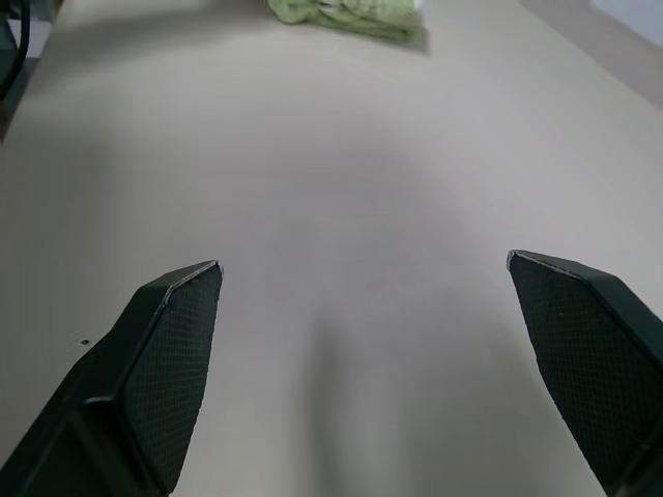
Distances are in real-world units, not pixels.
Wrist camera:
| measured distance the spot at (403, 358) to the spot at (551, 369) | 8.5 centimeters |
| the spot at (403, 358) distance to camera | 16.4 centimeters |
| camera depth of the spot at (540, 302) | 8.8 centimeters |
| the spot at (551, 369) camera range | 8.3 centimeters |
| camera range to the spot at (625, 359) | 6.2 centimeters |
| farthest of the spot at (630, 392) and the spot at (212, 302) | The spot at (212, 302) |
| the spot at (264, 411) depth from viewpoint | 14.2 centimeters |
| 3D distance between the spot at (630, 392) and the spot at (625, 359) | 0.5 centimeters |
